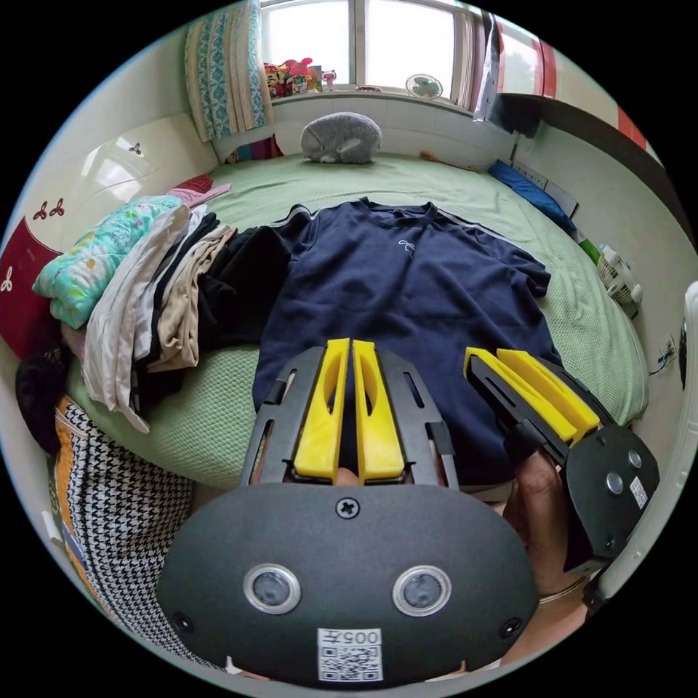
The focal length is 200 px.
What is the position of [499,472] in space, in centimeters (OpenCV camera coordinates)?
(23.5, 18.9, 24.2)

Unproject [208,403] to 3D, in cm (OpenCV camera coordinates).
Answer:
(-25.3, 8.7, 30.0)

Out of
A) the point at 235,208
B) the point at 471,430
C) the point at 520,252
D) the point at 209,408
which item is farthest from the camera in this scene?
the point at 235,208

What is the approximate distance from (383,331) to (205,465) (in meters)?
0.396

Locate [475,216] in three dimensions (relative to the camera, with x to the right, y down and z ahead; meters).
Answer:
(0.462, -0.512, 0.577)

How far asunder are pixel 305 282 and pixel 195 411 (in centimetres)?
31.1

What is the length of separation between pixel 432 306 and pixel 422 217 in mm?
327

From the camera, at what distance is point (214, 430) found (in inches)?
11.17

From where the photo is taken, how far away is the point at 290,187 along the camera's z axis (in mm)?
720

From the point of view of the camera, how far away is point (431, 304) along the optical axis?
37.0cm

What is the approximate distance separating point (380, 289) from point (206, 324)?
0.330 metres

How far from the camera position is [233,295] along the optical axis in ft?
1.073

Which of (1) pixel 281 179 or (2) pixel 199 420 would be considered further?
(1) pixel 281 179

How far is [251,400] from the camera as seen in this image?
30.7 cm

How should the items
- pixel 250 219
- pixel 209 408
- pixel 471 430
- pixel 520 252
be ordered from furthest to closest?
pixel 250 219 > pixel 520 252 > pixel 209 408 > pixel 471 430

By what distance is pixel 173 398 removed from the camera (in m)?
0.298

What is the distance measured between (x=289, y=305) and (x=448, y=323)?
0.288m

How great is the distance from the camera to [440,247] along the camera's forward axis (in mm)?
452

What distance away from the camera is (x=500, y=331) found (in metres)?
0.329

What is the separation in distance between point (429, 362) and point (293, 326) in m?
0.233

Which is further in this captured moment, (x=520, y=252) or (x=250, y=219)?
(x=250, y=219)

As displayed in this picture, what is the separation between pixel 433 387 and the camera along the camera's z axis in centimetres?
29.7
